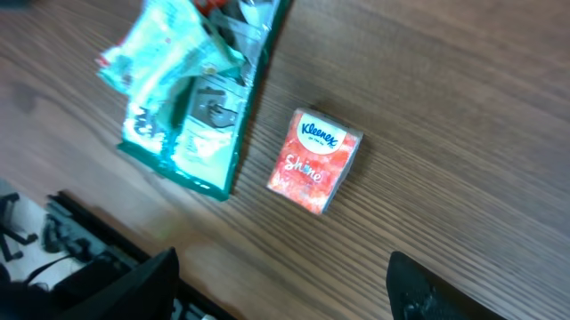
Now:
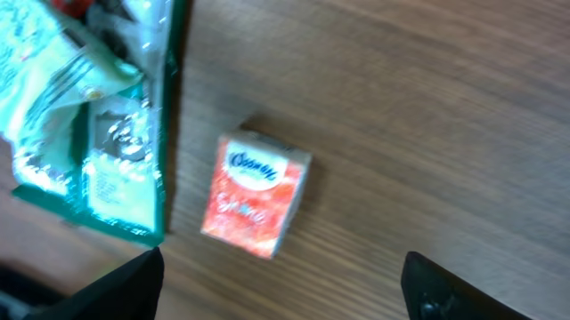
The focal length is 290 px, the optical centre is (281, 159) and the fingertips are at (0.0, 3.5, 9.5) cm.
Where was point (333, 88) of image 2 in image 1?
[386, 83]
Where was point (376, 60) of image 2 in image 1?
[422, 64]
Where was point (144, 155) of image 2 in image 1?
[229, 123]
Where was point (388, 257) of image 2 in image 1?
[418, 228]
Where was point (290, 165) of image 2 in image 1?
[348, 136]
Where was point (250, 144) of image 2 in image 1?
[319, 118]
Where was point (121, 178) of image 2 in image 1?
[205, 141]
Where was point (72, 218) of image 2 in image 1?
[159, 171]
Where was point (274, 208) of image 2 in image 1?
[330, 170]
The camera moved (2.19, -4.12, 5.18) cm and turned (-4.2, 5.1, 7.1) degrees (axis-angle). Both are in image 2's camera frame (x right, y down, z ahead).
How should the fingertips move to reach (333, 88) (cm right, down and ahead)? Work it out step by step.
Match in image 1: (386, 83)
Lens distortion: small
With the camera's turn undone = (386, 83) rotated by (4.2, -5.1, -7.1) degrees = (348, 51)
Disparity in y = 51 - 88 = -37 px
Pixels from centre = 51 - 159 = -108 px
Depth = (focal length × move down - pixels from centre × move ahead) / disparity = (290 × (-4.12) - (-108) × 5.18) / (-37) = (-1194.8 - (-559.44)) / (-37) = -635.36 / (-37) = 17.2 cm
Right of the camera = (x - centre x) × depth / focal length = (333 - 281) × 17.2 / 290 = 3.1 cm
Down from the camera = (y - centre y) × depth / focal length = (88 - 159) × 17.2 / 290 = -4.2 cm
From the fingertips = (right, down, depth) - fingertips = (3.1, -4.2, 17.2) - (0.0, 3.5, 9.5) = (3.1, -7.7, 7.7) cm
Between the fingers? no
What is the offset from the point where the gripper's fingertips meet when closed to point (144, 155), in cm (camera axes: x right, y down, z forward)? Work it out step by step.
Match in image 1: (229, 123)
Lens distortion: small
With the camera's turn undone = (229, 123) rotated by (4.2, -5.1, -7.1) degrees = (196, 109)
Disparity in x = 196 - 144 = 52 px
Pixels from centre = 196 - 281 = -85 px
Depth = (focal length × move right - pixels from centre × move ahead) / disparity = (290 × 2.19 - (-85) × 5.18) / 52 = (635.1 - (-440.3)) / 52 = 1075.4 / 52 = 20.7 cm
Right of the camera = (x - centre x) × depth / focal length = (144 - 281) × 20.7 / 290 = -9.8 cm
Down from the camera = (y - centre y) × depth / focal length = (155 - 159) × 20.7 / 290 = -0.3 cm
From the fingertips = (right, down, depth) - fingertips = (-9.8, -0.3, 20.7) - (0.0, 3.5, 9.5) = (-9.8, -3.8, 11.2) cm
Between the fingers? no
